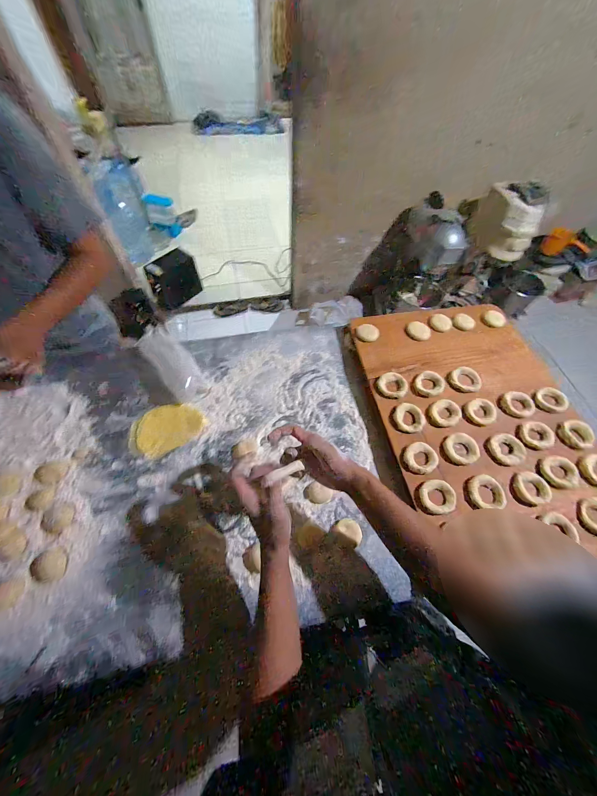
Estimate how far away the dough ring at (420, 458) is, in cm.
55.4
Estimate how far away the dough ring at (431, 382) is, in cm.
64.8
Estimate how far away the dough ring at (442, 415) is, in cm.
60.4
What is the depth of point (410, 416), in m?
0.59
